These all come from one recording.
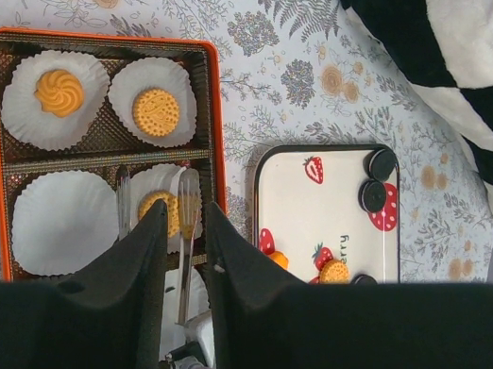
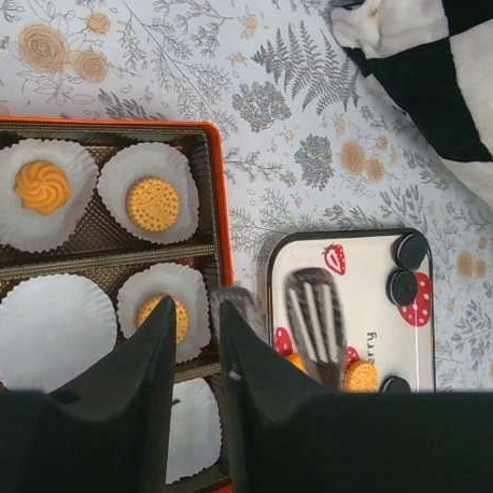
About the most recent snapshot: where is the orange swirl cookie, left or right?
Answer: Left
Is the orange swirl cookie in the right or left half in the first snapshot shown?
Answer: Left
